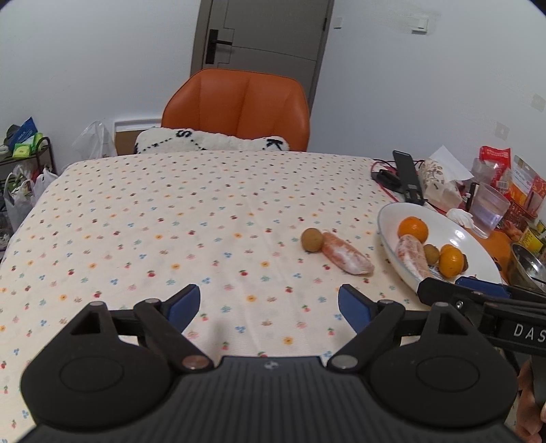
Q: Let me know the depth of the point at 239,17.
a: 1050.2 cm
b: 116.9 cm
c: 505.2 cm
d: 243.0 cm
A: b
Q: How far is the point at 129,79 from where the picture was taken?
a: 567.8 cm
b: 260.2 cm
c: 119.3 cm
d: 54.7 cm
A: c
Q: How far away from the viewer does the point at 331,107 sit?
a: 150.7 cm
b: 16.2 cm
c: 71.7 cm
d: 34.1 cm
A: a
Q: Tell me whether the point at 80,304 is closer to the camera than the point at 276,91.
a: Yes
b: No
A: a
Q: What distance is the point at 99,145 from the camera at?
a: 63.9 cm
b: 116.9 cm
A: b
